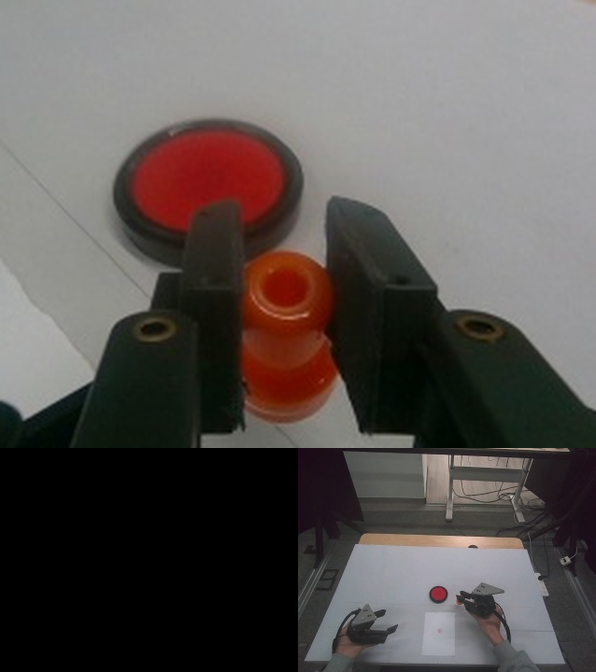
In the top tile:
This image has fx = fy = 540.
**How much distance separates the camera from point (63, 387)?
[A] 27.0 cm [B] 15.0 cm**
B

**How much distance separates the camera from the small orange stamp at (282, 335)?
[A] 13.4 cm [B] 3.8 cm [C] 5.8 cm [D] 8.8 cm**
D

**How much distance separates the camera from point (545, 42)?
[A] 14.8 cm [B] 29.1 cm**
B

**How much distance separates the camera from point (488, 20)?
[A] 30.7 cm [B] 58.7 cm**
A

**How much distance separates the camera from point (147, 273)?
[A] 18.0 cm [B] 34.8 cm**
A

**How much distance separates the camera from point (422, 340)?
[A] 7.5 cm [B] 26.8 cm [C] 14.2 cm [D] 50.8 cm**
A

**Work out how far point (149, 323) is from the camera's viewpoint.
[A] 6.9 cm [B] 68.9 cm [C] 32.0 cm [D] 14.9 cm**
A

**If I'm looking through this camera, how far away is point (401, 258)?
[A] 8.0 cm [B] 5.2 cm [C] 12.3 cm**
A

